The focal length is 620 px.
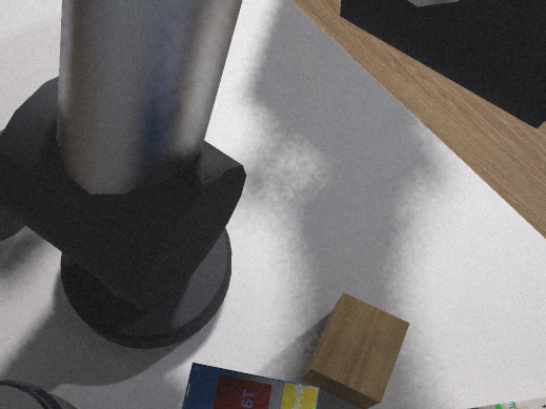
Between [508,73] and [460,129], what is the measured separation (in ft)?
4.757

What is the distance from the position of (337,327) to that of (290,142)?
0.655 feet

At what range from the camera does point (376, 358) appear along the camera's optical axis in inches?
18.06

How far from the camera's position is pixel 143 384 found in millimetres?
494

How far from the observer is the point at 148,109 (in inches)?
11.37

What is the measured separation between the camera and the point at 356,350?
460 millimetres

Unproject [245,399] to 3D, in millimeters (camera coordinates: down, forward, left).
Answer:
(92, 296, 13)

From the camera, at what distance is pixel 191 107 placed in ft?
0.989

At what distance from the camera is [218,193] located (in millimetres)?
360

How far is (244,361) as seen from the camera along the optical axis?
1.664 ft

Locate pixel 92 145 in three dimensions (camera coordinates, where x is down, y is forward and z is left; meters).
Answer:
(-0.029, 0.308, 0.090)

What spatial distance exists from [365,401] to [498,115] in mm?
1398

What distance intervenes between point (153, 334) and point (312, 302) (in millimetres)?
138

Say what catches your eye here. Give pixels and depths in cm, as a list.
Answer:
- block (357, 352): 45.9 cm

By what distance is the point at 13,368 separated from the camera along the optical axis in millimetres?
492
